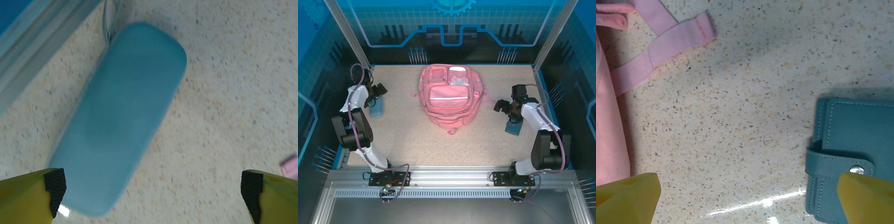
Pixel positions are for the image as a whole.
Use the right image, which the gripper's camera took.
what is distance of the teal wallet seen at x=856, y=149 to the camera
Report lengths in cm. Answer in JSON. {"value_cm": 13.8}
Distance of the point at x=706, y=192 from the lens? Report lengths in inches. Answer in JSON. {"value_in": 7.6}
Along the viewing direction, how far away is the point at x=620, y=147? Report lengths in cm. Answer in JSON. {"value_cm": 18.2}
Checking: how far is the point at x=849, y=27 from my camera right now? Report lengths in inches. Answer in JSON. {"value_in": 5.5}
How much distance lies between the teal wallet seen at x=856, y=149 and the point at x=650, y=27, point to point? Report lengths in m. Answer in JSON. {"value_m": 0.220}
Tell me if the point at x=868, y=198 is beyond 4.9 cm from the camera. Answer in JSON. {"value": true}
